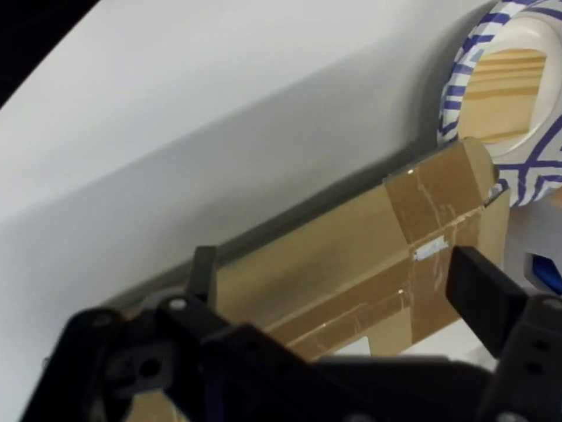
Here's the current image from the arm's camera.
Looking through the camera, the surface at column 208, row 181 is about 27 cm away.
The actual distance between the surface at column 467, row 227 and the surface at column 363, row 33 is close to 14 cm.
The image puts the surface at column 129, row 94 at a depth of 23 cm.
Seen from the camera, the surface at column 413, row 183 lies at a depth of 27 cm.
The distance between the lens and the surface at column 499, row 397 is 8 cm.
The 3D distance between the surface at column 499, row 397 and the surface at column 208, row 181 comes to 22 cm.
